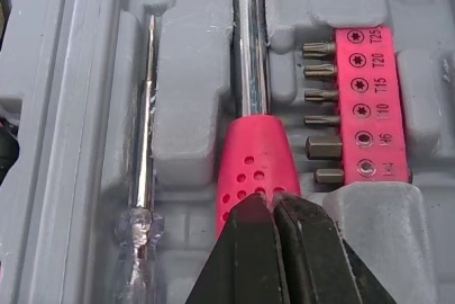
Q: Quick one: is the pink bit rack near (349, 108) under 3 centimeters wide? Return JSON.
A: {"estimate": true}
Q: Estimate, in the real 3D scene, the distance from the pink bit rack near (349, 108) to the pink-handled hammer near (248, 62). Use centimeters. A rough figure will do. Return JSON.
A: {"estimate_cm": 3}
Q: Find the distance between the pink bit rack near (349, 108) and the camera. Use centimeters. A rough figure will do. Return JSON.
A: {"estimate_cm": 12}
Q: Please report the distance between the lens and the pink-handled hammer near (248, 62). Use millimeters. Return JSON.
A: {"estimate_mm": 124}
